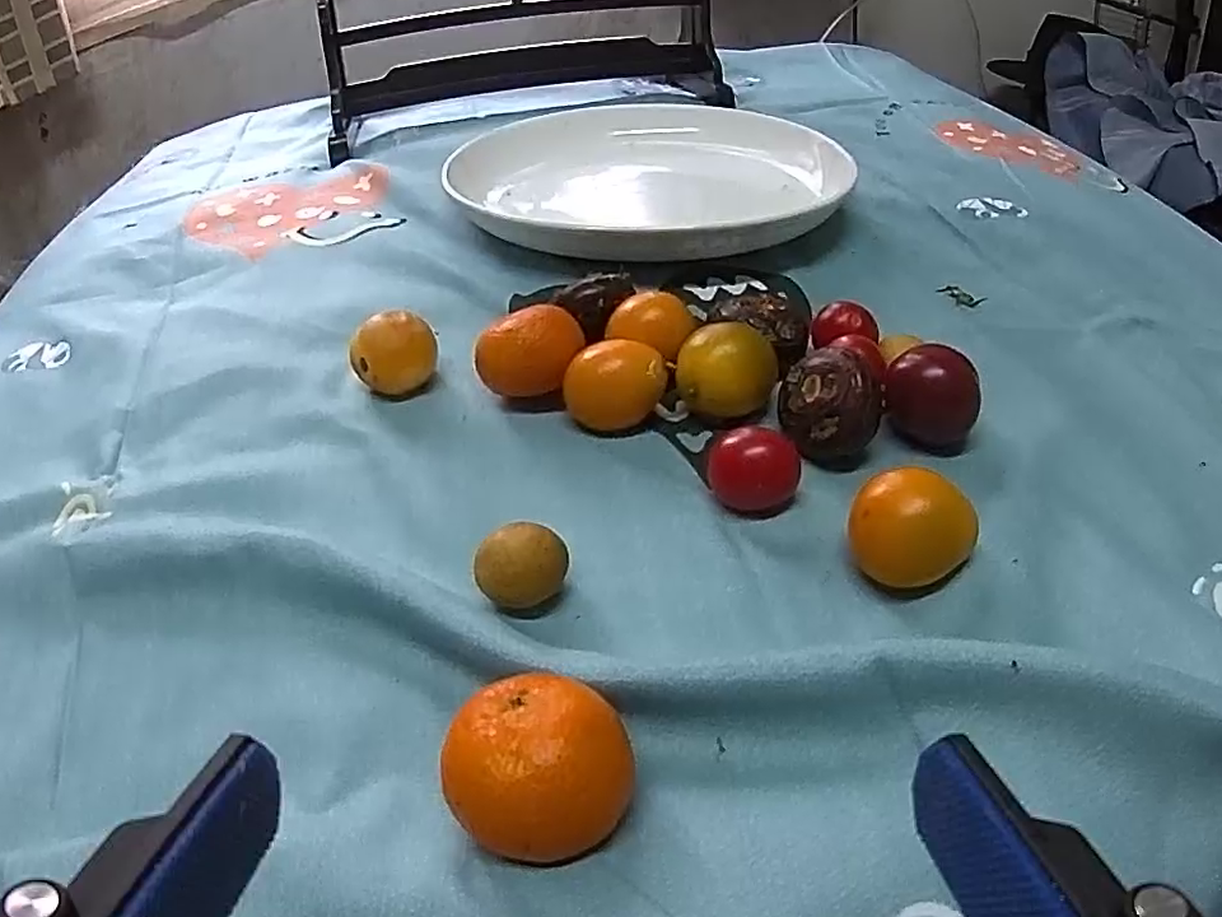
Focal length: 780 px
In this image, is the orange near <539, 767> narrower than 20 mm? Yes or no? No
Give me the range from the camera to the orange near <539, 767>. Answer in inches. 6.4 in
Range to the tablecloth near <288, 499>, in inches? 11.2 in
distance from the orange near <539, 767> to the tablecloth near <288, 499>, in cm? 17.1 cm
